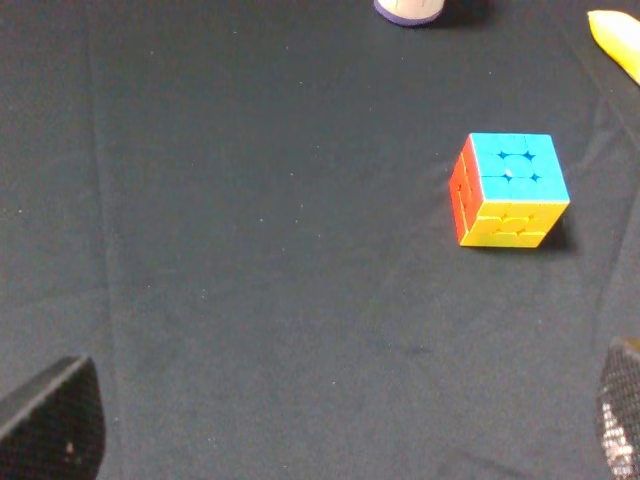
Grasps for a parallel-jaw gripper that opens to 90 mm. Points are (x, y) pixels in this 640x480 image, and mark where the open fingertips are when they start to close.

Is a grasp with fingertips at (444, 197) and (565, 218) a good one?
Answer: Yes

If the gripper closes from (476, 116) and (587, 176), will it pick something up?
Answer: No

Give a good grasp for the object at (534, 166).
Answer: [[444, 163], [563, 226]]

